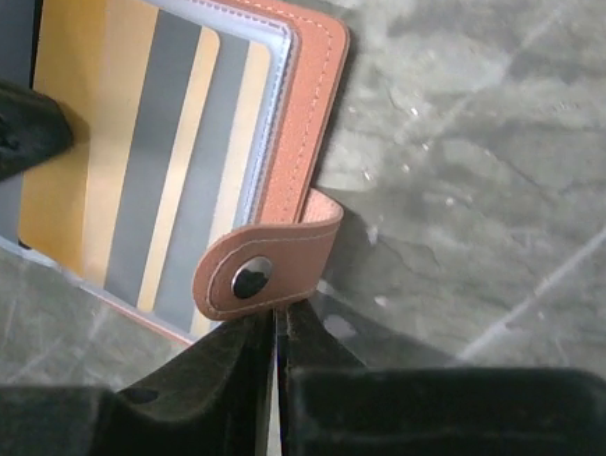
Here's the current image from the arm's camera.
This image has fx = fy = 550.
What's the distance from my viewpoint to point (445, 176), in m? 0.126 meters.
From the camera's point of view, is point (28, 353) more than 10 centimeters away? Yes.
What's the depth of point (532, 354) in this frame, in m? 0.129 meters.
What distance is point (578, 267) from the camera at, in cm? 11.9 centimeters.
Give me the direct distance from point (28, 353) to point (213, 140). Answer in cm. 13.1 centimeters.
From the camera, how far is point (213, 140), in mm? 141 millimeters.
